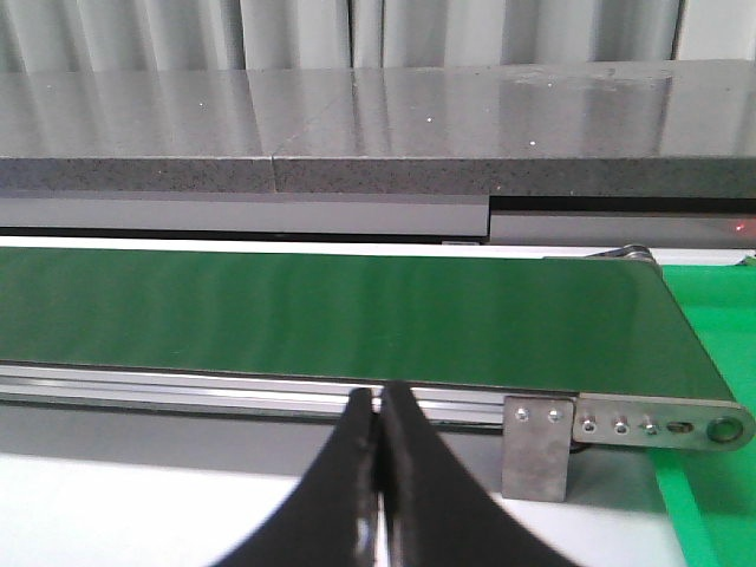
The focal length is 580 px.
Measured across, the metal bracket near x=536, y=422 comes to 3.2 cm.
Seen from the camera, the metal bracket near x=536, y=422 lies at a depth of 29.4 cm.
